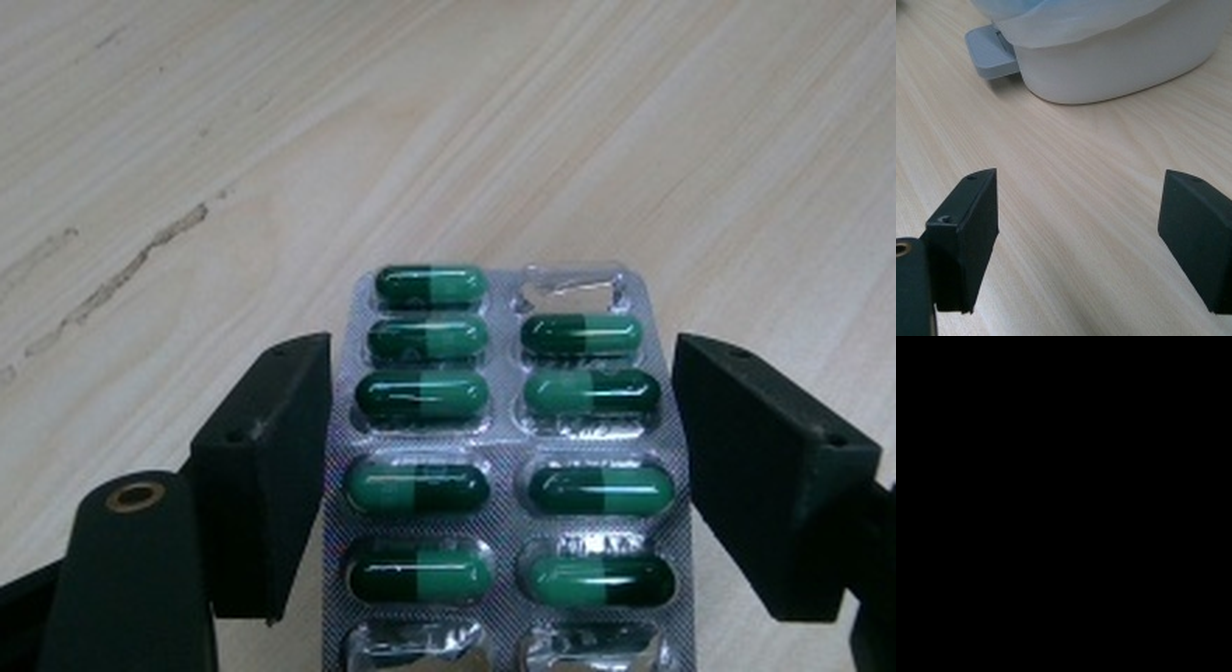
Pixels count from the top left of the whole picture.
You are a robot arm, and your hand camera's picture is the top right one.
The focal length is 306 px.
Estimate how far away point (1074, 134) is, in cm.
22.1
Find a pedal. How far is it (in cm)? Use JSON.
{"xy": [993, 52], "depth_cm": 24.4}
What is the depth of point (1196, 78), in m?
0.244
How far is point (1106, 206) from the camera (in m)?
0.183
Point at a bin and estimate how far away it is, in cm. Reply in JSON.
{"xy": [1124, 63], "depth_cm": 21.2}
